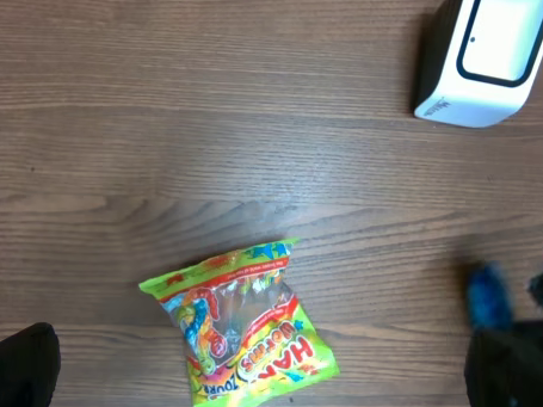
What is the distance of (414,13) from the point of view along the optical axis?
16.71 inches

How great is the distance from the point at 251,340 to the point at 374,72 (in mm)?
298

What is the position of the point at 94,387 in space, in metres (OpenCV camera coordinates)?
(-0.169, 0.176, 0.360)

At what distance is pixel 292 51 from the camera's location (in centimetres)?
40.3

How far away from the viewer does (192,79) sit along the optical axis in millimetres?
387

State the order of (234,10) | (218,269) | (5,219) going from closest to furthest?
(218,269) < (5,219) < (234,10)

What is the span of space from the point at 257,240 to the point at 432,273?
0.190m

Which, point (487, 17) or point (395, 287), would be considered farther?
point (395, 287)

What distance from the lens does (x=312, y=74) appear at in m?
0.405

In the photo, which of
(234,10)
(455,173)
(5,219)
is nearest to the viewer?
(5,219)

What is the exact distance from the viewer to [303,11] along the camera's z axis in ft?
1.336

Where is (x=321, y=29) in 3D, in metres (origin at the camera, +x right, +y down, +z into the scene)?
(0.052, -0.182, 0.409)

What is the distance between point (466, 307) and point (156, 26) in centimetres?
43.3

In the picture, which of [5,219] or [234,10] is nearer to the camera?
[5,219]

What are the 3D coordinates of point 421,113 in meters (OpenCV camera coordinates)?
(0.154, -0.092, 0.404)

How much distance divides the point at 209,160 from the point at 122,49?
14.0 cm

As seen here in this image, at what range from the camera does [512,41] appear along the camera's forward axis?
0.353m

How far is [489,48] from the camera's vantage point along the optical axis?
35.3 centimetres

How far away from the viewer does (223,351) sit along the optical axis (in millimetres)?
327

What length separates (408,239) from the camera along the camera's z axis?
0.412 metres

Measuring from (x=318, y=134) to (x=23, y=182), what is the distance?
0.960 feet

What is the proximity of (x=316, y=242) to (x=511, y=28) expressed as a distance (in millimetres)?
261

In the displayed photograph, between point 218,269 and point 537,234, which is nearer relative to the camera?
point 218,269
